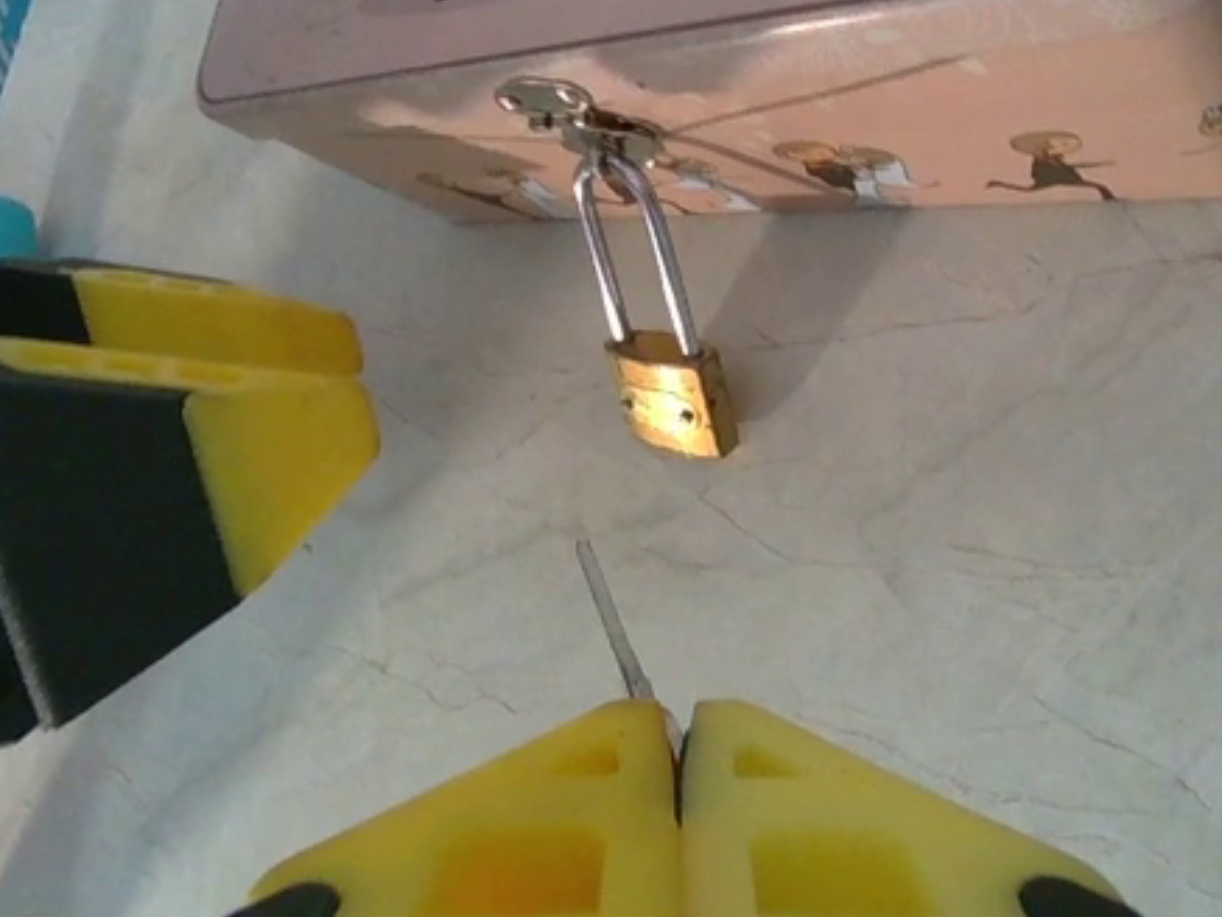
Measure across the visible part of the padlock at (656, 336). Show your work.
Real size ≈ 7.4 cm
Opposite edges: (602, 152), (693, 458)
Apparent size = √((693 − 602)² + (458 − 152)²) = 319 px
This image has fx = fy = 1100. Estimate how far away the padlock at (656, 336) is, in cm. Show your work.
Depth = focal length × real size / apparent size = 1100 × 7.4 / 319 = 25.5 cm
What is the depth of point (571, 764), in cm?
8.0
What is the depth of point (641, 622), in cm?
26.1
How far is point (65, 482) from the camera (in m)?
0.163
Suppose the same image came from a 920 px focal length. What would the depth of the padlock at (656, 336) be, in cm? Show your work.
Depth = focal length × real size / apparent size = 920 × 7.4 / 319 = 21.3 cm
